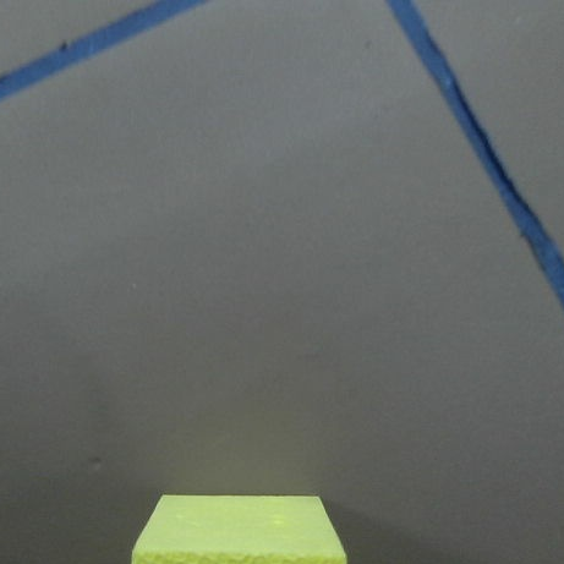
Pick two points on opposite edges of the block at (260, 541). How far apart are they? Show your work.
True size: about 5.9 cm
Edge pixels: (137, 541), (339, 541)
Size in the image = 339 - 137 = 202 px
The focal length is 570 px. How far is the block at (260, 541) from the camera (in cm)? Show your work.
Distance = focal length * true size / size in the image = 570 * 5.9 / 202 = 16.6 cm
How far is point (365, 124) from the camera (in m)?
0.232
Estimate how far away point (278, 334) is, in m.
0.225
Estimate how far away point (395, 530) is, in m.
0.216
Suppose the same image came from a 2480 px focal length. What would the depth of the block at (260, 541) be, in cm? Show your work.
Distance = focal length * true size / size in the image = 2480 * 5.9 / 202 = 72.4 cm
